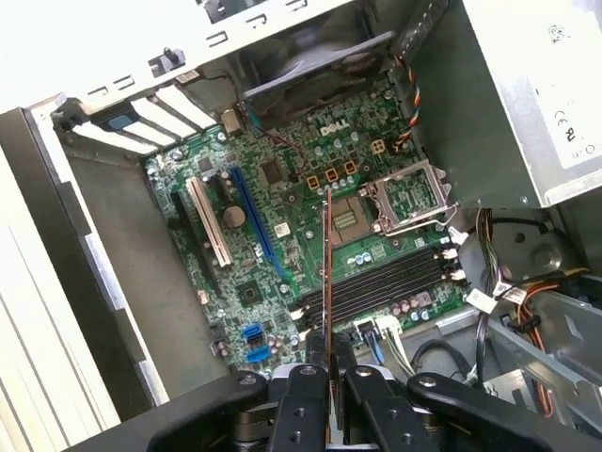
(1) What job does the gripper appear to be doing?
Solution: Probably fitting a memory module into a computer
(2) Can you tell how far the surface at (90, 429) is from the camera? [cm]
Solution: 38.5
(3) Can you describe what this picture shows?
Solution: A black gripper holds a thin, flat part edge-on over a green Dell circuit board inside an open metal computer case, with a fan, slots and cables around it.
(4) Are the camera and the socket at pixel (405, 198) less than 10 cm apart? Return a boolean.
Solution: False
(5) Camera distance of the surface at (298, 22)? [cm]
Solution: 18.7
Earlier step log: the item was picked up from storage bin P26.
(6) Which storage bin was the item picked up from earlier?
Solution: It was picked up from bin P26.
